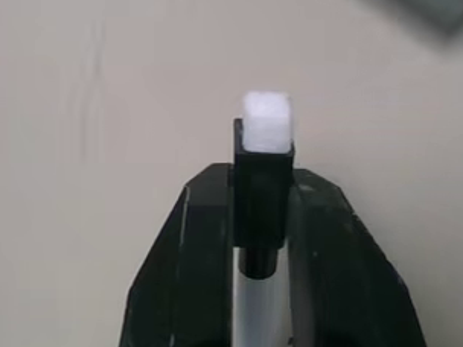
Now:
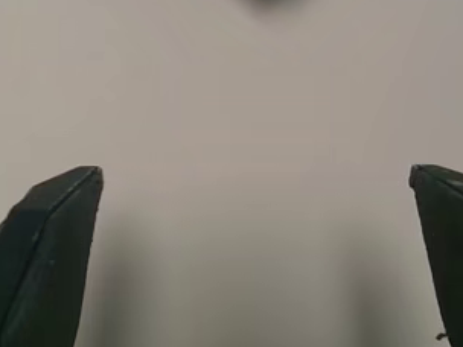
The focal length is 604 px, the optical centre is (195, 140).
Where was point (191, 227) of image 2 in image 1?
[413, 246]
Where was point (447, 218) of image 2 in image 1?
on the gripper
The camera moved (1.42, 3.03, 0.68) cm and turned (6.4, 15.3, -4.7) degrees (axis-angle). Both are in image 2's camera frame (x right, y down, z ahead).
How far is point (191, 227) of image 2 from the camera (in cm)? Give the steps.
In image 1: (413, 246)
Lens distortion: small
Corrected for the turn = (413, 246) rotated by (-6.4, -15.3, 4.7) degrees = (235, 320)
Shift in y = 320 - 227 = 93 px
Pixels from centre = 320 - 140 = 180 px
Depth = (focal length × move down - pixels from centre × move ahead) / shift = (604 × 3.03 - 180 × 0.68) / 93 = (1830.12 - 122.4) / 93 = 1707.72 / 93 = 18.4 cm
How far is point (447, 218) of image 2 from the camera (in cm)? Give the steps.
In image 1: it moves with the camera, so can't triangulate
Depth by eye ≈ 10.9 cm
